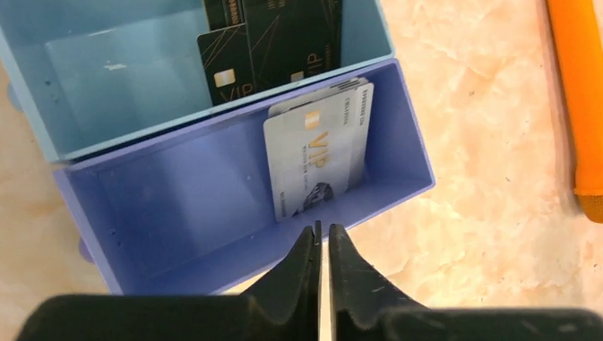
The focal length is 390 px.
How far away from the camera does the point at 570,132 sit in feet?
1.15

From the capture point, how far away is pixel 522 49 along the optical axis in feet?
1.09

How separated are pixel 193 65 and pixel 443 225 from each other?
0.713 ft

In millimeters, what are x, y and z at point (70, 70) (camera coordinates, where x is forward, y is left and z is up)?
(221, 127, 55)

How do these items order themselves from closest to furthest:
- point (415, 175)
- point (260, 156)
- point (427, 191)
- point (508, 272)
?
point (415, 175), point (260, 156), point (427, 191), point (508, 272)

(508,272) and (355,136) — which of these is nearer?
(355,136)

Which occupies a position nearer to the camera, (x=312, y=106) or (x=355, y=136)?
(x=312, y=106)

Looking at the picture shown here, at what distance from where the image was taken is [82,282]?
22.1 cm

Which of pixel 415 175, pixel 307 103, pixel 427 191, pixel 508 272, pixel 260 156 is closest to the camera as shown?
pixel 307 103

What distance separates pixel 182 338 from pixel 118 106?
21.8 cm

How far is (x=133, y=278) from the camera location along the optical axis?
194mm

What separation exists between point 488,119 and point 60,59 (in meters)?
0.31

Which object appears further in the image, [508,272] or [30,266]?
[508,272]

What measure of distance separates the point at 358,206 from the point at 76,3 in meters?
0.18

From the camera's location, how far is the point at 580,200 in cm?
33.7

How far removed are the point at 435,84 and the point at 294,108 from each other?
15.4 cm

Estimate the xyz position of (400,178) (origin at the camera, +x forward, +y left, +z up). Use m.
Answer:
(0.237, -0.062, -0.005)

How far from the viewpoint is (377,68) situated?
0.20 m

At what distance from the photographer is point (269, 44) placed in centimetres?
22.3

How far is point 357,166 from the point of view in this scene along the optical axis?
0.831 feet

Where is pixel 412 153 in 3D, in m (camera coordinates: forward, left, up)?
(0.221, -0.064, 0.010)

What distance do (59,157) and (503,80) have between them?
0.32 m

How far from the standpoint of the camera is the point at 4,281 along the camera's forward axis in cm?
21.0
